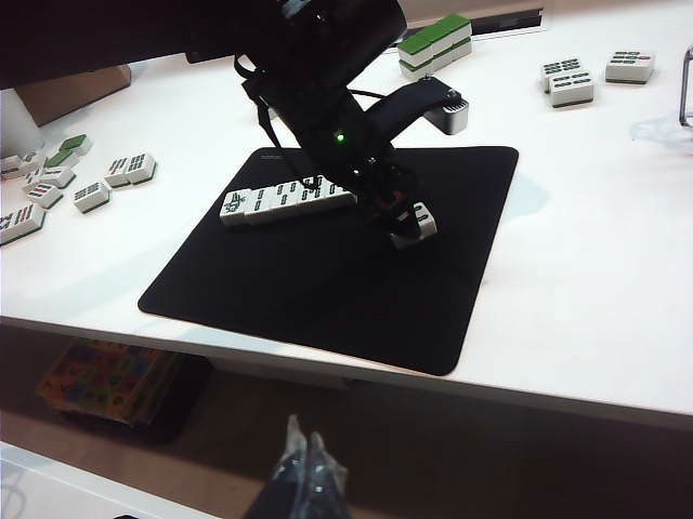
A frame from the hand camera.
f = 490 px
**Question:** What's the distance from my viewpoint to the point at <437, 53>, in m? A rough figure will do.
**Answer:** The depth is 0.69 m.

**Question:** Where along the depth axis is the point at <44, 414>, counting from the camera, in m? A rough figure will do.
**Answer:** 1.55 m.

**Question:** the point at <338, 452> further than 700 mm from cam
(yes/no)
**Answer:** yes

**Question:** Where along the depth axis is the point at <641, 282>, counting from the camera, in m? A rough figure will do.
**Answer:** Estimated at 0.39 m.

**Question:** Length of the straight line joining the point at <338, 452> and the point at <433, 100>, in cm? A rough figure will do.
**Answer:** It comes to 100 cm.

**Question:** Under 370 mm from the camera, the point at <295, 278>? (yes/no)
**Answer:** no

